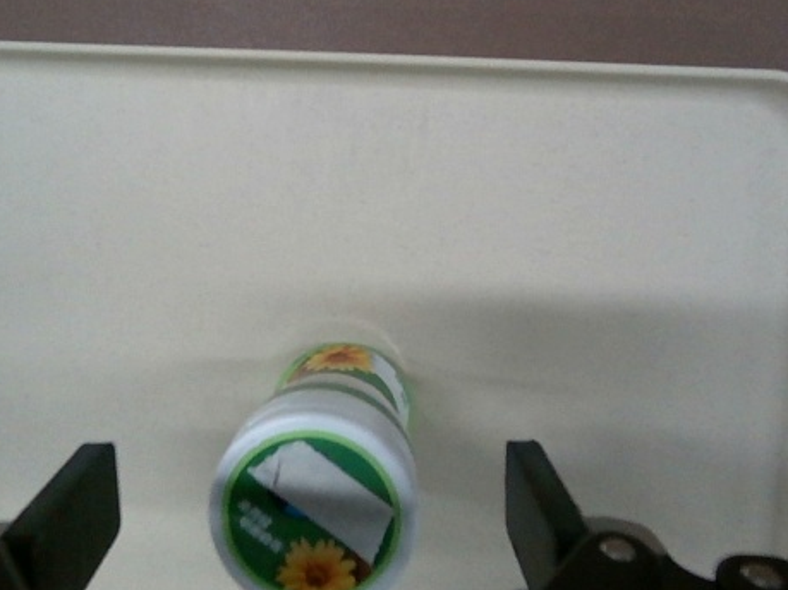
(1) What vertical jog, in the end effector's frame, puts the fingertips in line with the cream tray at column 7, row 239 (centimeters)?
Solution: The gripper should go 3.3 cm up.
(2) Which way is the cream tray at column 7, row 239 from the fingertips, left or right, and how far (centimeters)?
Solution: 12.7 cm to the left, roughly.
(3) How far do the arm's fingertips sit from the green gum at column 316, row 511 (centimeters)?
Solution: 2.5 cm, roughly.
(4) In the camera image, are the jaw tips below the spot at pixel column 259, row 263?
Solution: Yes.
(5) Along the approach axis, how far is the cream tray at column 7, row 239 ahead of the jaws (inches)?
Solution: 4.2 in along the approach axis.
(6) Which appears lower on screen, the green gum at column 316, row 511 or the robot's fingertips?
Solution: In the photo, the green gum at column 316, row 511 appears lower than the robot's fingertips.
